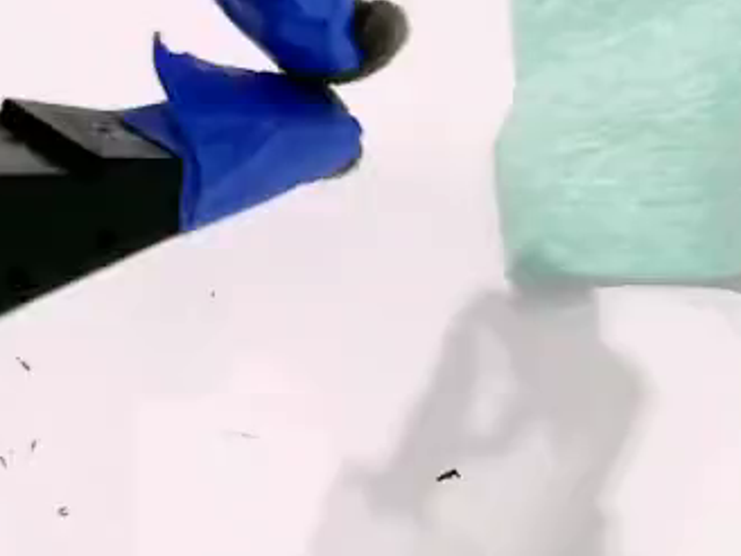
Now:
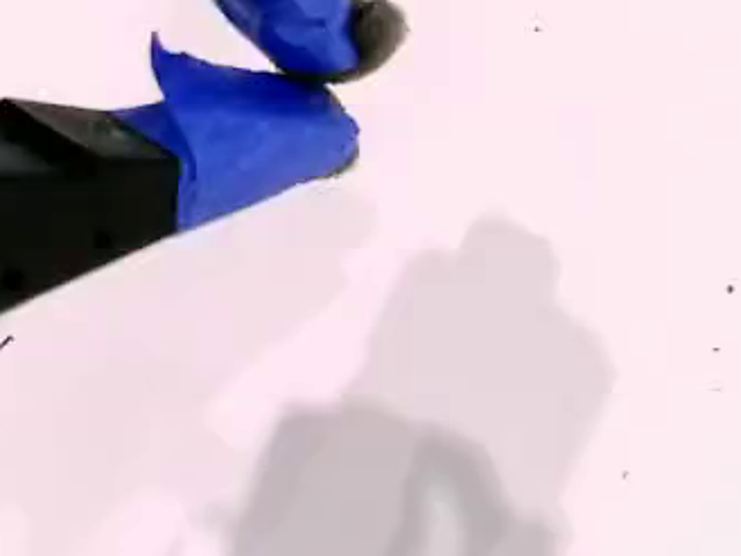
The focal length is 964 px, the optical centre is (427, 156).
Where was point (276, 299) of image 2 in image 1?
out of view
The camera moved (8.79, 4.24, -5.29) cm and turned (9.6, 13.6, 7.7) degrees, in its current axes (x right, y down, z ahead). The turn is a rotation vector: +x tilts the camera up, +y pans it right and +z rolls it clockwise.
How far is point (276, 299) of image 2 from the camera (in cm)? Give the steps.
In image 1: out of view, so can't triangulate
Estimated depth ~ 19.2 cm
